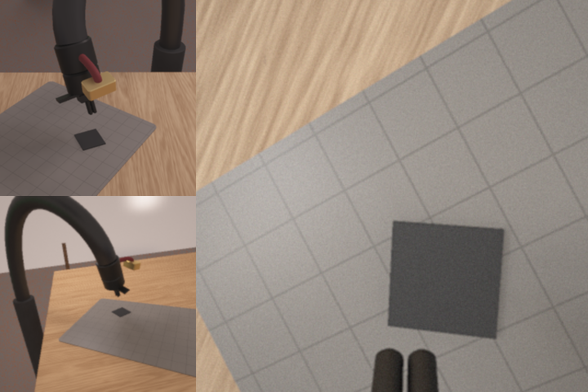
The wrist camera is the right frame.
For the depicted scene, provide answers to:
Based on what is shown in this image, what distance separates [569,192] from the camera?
0.137 meters

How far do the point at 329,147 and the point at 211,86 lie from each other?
0.068 meters

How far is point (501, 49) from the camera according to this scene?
0.454ft

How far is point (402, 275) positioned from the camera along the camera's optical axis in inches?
5.94

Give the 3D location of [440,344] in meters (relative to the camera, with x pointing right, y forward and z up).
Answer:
(0.023, 0.152, -0.069)

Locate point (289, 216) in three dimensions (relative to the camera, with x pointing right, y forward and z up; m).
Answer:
(-0.049, 0.163, -0.010)

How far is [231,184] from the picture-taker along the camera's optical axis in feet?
0.549

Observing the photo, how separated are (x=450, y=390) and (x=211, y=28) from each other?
8.17 inches

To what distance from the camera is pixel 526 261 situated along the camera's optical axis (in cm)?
14.2

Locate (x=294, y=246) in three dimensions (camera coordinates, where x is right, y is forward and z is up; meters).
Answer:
(-0.047, 0.163, -0.025)

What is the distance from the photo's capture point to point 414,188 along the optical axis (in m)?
0.150

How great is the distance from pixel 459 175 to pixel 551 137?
0.041m

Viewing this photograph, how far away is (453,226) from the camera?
14.5cm

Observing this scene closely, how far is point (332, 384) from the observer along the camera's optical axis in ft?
0.540

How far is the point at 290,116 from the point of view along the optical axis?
0.161 m
